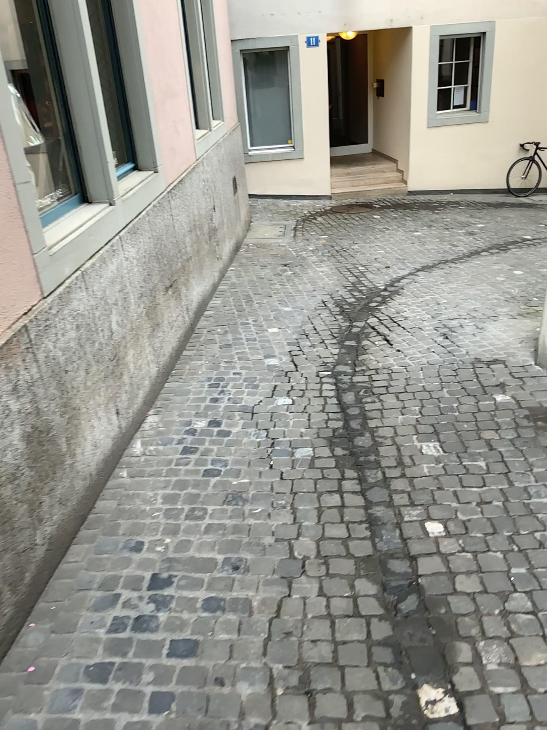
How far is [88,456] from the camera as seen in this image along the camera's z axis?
2.72m

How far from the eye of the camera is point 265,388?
3.92 metres

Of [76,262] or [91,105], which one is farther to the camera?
[91,105]

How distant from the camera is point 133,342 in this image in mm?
3482

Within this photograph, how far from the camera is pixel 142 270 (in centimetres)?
369

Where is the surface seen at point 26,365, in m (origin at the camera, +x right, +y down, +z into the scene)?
(-0.90, 0.03, 2.22)

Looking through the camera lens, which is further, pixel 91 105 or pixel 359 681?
pixel 91 105

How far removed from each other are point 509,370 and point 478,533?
5.56 feet

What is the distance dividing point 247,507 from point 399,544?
2.25ft

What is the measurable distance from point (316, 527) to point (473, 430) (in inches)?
44.4

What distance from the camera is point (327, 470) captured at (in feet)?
9.75

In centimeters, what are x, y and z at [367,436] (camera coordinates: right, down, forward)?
(51, 43, 325)

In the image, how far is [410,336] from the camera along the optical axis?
15.0 ft

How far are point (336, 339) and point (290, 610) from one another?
9.01 ft

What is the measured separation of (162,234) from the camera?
4.21m

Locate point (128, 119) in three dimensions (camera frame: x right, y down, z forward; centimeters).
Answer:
(-95, -156, 399)

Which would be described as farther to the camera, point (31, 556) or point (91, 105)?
point (91, 105)

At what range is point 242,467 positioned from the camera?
3.04m

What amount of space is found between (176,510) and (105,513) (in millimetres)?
314

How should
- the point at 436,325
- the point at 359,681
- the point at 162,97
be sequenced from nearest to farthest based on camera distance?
1. the point at 359,681
2. the point at 162,97
3. the point at 436,325

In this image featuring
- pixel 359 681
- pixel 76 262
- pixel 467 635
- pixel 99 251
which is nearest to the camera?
pixel 359 681

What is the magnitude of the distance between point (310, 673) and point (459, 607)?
0.58 m

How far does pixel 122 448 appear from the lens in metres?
3.18
